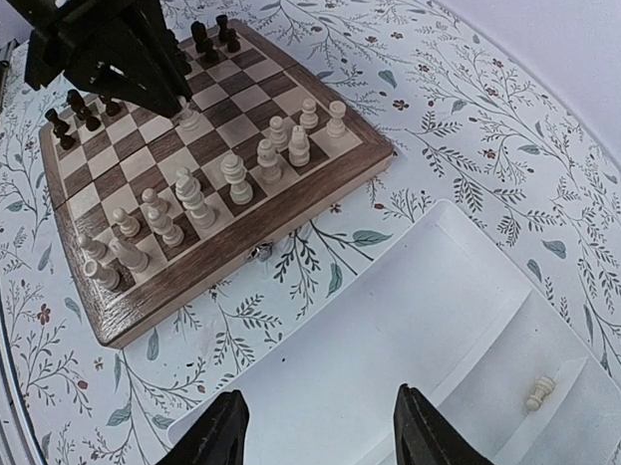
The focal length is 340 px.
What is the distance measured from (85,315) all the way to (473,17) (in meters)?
0.652

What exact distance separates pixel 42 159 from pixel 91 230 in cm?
17.4

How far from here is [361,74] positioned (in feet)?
1.168

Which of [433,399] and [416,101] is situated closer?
[433,399]

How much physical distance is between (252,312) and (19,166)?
358mm

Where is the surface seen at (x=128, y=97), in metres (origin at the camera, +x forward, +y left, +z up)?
(0.192, 0.122, 0.090)

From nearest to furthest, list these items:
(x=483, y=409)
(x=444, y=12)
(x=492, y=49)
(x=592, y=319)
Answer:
1. (x=483, y=409)
2. (x=592, y=319)
3. (x=492, y=49)
4. (x=444, y=12)

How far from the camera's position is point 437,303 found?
248 mm

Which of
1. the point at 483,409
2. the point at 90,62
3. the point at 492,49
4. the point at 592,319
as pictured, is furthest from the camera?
the point at 492,49

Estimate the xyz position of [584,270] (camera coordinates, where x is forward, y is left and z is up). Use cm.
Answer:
(25.8, -27.0, -3.7)

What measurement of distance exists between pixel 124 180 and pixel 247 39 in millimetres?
218

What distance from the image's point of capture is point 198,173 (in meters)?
0.270

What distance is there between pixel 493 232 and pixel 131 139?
1.141 ft

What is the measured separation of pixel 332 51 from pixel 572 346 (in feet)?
1.312

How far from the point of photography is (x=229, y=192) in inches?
10.33

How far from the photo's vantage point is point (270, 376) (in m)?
0.227

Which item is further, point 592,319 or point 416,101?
point 416,101

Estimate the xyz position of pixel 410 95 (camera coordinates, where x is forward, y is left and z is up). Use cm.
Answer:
(34.3, -11.0, 15.2)

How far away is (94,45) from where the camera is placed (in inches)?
5.79

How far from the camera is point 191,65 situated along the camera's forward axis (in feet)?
1.090

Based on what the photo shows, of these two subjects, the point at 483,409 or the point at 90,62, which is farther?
the point at 483,409

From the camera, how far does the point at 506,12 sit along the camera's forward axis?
0.376 metres

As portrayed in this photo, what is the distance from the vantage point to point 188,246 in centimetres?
24.4
